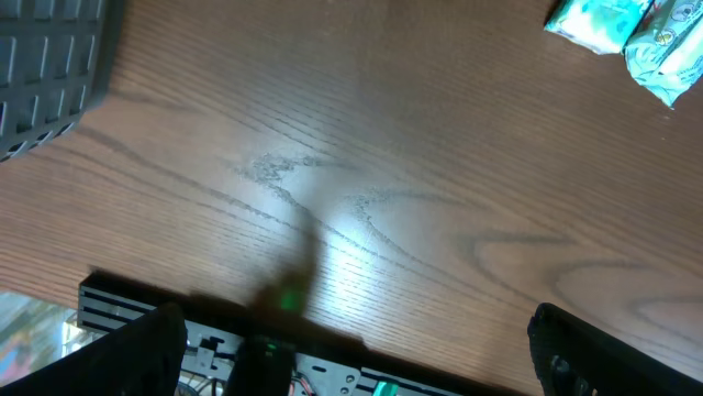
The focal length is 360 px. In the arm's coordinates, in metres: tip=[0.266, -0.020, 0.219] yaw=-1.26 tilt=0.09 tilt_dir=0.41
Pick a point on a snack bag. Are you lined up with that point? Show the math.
Snack bag: pixel (597, 22)
Going straight down, the gripper lands at: (356, 141)
Offset right in the image ≈ 0.163 m
Offset up in the image ≈ 0.094 m
Image right, in the arm's axes = (cos(yaw), sin(yaw)) = (cos(-1.26), sin(-1.26)) = (0.306, -0.952)
Image up, in the arm's axes = (-sin(yaw), cos(yaw)) = (0.952, 0.306)
Move = offset right × image right + offset up × image up = 0.163 × (0.306, -0.952) + 0.094 × (0.952, 0.306) = (0.139, -0.126) m
New position = tip + move = (0.266, -0.020) + (0.139, -0.126) = (0.405, -0.146) m
Distance to move = √(0.139² + (-0.126)²) = 0.188 m
Lined up (within 0.02 m)? 0.188 ≥ 0.02, so no
